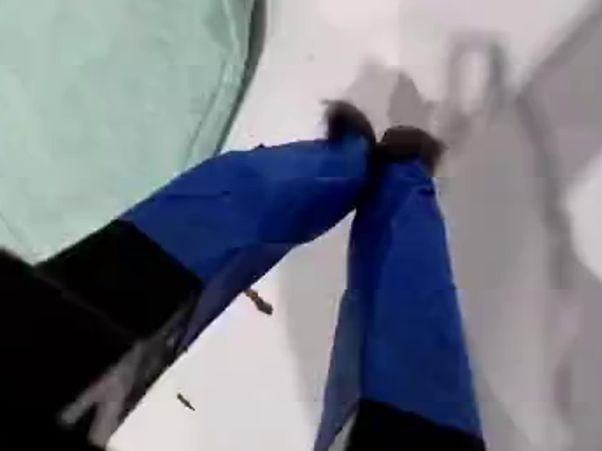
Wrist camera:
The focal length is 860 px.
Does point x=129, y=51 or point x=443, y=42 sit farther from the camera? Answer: point x=129, y=51
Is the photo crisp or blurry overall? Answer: Somewhat blurry
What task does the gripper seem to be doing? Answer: It seems to be closing its fingers over a white surface, perhaps to pick up something small and dark.
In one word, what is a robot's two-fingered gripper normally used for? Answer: Grasping
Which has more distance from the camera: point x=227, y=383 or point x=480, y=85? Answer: point x=227, y=383
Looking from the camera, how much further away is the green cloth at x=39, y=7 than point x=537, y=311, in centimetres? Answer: 7.1 cm
